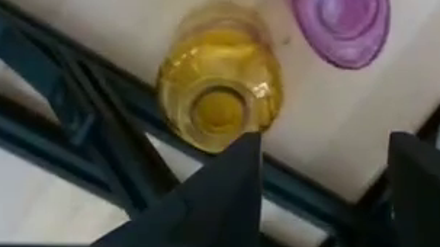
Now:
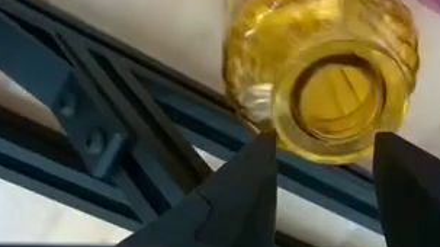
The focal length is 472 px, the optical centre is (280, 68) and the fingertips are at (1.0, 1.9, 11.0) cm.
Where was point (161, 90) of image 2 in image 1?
[127, 92]
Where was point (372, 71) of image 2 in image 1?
[240, 97]
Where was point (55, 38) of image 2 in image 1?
[54, 51]
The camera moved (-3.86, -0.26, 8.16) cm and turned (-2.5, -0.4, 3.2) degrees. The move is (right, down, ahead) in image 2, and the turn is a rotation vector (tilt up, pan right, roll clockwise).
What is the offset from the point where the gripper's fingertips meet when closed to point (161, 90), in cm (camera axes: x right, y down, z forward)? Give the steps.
In image 1: (127, 92)
Lens distortion: small
With the camera's turn undone = (127, 92) rotated by (2.5, 0.4, -3.2) degrees = (132, 80)
Shift in x = 132 - 161 = -29 px
Pixels from centre = 132 - 280 = -148 px
Depth = (focal length * move right - pixels from centre * move ahead) / shift = (472 * (-3.86) - (-148) * 8.16) / (-29) = (-1821.92 - (-1207.68)) / (-29) = -614.24 / (-29) = 21.2 cm
Right of the camera = (x - centre x) * depth / focal length = (161 - 280) * 21.2 / 472 = -5.3 cm
Down from the camera = (y - centre y) * depth / focal length = (90 - 68) * 21.2 / 472 = 1.0 cm
Offset = (right, down, depth) - fingertips = (-5.3, 1.0, 21.2) - (1.0, 1.9, 11.0) = (-6.3, -0.9, 10.2) cm
Would closing now pinch that exact spot? no
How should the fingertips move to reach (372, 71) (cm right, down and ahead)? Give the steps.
In image 1: (240, 97)
Lens distortion: small
With the camera's turn undone = (240, 97) rotated by (2.5, 0.4, -3.2) degrees = (244, 78)
Shift in x = 244 - 372 = -128 px
Pixels from centre = 244 - 280 = -36 px
Depth = (focal length * move right - pixels from centre * move ahead) / shift = (472 * (-3.86) - (-36) * 8.16) / (-128) = (-1821.92 - (-293.76)) / (-128) = -1528.16 / (-128) = 11.9 cm
Right of the camera = (x - centre x) * depth / focal length = (372 - 280) * 11.9 / 472 = 2.3 cm
Down from the camera = (y - centre y) * depth / focal length = (71 - 68) * 11.9 / 472 = 0.1 cm
Offset = (right, down, depth) - fingertips = (2.3, 0.1, 11.9) - (1.0, 1.9, 11.0) = (1.3, -1.8, 0.9) cm
Would closing now pinch that exact spot? no
